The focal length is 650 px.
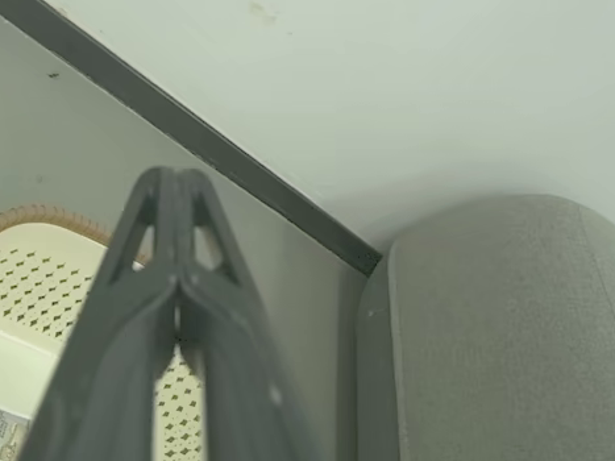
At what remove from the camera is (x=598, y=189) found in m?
0.81

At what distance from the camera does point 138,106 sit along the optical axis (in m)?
0.73

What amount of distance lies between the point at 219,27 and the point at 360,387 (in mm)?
444

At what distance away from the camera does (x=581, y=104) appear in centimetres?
71.8

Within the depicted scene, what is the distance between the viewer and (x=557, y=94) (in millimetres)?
711

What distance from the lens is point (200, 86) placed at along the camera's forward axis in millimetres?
713

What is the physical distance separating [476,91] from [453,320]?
0.24 meters

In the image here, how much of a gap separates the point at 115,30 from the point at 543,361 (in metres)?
0.53

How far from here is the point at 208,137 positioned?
0.77m

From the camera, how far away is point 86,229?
43.7cm

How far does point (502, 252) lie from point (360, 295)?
0.815ft

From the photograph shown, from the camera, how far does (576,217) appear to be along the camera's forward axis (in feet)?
2.41

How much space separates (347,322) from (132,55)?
1.459 feet

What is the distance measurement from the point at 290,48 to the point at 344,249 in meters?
0.33

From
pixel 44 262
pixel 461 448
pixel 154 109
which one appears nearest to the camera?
pixel 44 262

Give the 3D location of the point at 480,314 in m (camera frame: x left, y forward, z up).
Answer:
(-0.170, 0.700, -0.083)

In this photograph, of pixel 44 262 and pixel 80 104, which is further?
pixel 80 104

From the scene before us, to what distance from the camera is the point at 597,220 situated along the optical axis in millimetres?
751

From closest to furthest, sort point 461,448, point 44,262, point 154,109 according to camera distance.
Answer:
1. point 44,262
2. point 461,448
3. point 154,109

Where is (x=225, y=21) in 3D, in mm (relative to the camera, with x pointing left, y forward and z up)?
(82, 647, 218)

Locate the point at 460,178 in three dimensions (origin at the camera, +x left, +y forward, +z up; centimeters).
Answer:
(-17.9, 80.7, 6.3)

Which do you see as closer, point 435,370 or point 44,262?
point 44,262

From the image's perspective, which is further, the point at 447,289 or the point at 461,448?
the point at 447,289
